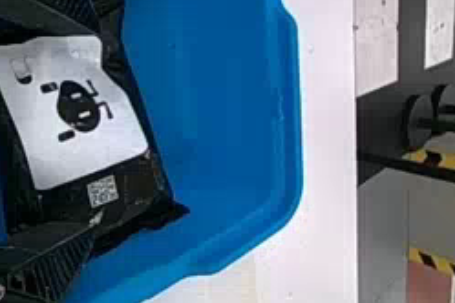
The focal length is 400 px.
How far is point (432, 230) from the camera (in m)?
2.304
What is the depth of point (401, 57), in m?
2.059
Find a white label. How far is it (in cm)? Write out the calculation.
Pixel: (70, 110)
Edge pixels: (44, 39), (94, 172)
Span in pixels = √((94 − 44)² + (172 − 39)²) = 142 px
True span ≈ 6.3 cm
Depth = focal length × true span ÷ span in pixels = 400 × 6.3 ÷ 142 = 17.7 cm
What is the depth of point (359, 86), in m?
1.824
